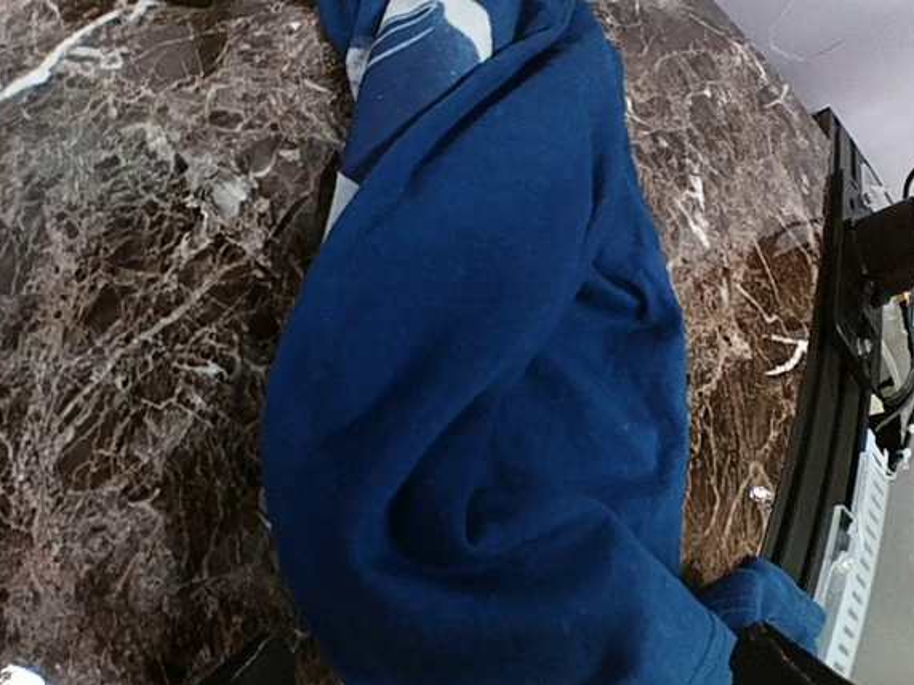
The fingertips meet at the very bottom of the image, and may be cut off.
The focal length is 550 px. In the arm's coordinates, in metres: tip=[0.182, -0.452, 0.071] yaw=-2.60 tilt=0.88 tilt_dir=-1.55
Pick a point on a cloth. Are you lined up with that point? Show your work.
Cloth: pixel (452, 591)
Where the gripper would land, going straight down: (462, 660)
Offset right in the picture ≈ -0.002 m
Offset up in the picture ≈ 0.015 m
Picture right, in the arm's axes = (cos(yaw), sin(yaw)) = (cos(-2.60), sin(-2.60)) = (-0.857, -0.516)
Picture up, in the arm's axes = (-sin(yaw), cos(yaw)) = (0.516, -0.857)
Move = offset right × picture right + offset up × picture up = -0.002 × (-0.857, -0.516) + 0.015 × (0.516, -0.857) = (0.009, -0.012) m
Goal = tip + move = (0.182, -0.452) + (0.009, -0.012) = (0.191, -0.464) m
Distance to move = √(0.009² + (-0.012)²) = 0.015 m
Lined up (within 0.02 m)? 0.015 < 0.02, so yes
